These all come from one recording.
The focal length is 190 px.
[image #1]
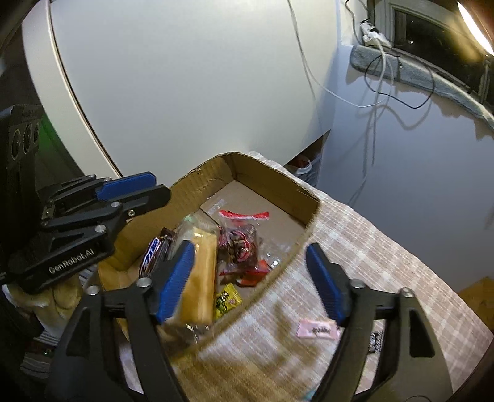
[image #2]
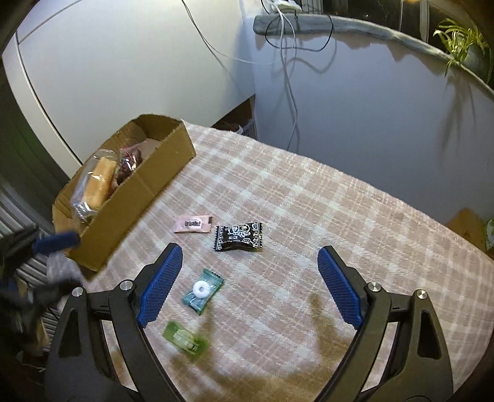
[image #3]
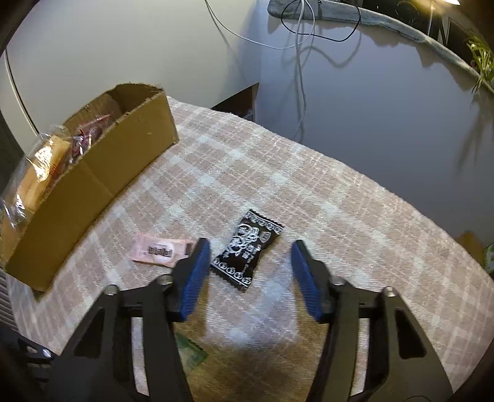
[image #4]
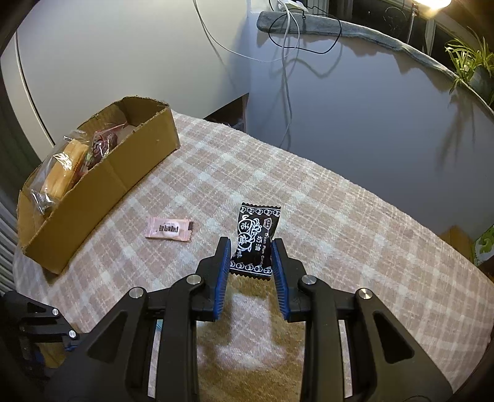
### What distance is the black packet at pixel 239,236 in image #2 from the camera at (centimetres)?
19.1

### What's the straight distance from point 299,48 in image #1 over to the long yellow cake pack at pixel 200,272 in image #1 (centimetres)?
44.6

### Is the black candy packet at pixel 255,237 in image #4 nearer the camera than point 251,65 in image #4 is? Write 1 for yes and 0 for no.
1

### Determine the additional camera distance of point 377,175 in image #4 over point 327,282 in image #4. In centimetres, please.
39.4

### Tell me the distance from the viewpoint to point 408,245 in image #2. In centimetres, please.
15.6

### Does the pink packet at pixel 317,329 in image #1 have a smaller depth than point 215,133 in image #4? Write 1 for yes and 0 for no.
1

